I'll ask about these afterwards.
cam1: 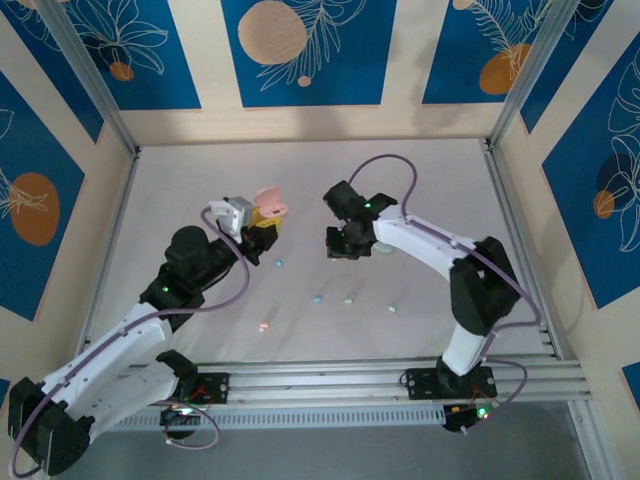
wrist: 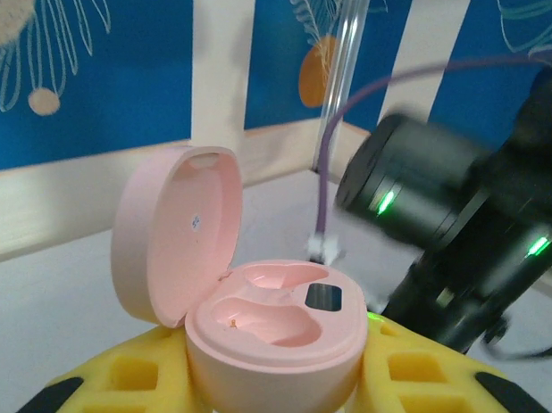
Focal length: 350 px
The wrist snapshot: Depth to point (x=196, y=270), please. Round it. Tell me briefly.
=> 4 inches or so.
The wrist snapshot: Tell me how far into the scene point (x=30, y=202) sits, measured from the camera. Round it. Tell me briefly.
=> Somewhere near 20 inches.
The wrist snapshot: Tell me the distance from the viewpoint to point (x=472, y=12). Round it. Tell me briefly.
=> Maybe 25 inches.
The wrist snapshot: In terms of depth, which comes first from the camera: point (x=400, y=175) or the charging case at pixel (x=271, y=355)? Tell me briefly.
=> The closer one is the charging case at pixel (x=271, y=355).
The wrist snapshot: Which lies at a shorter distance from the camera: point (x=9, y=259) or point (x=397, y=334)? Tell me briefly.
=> Point (x=397, y=334), I think.
